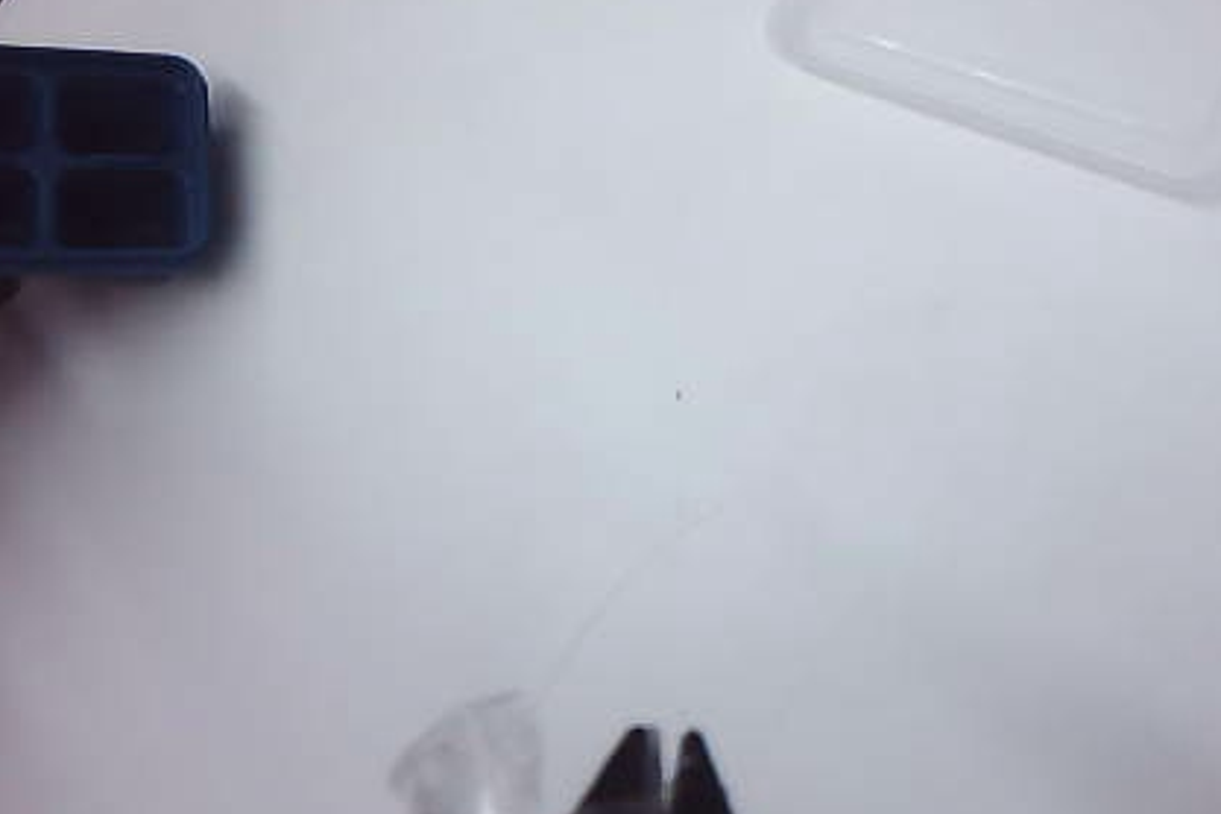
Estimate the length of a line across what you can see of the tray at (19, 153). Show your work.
Actual size ≈ 5.9 cm
Edges: (29, 48), (29, 276)
Size in the image = 276 - 48 = 228 px
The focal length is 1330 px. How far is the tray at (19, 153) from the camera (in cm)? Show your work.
Depth = focal length * actual size / size in the image = 1330 * 5.9 / 228 = 34.4 cm
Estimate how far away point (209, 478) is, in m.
0.343
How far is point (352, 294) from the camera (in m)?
0.344
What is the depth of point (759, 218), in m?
0.299
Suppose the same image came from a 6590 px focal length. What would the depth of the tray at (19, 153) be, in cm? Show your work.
Depth = focal length * actual size / size in the image = 6590 * 5.9 / 228 = 170.5 cm
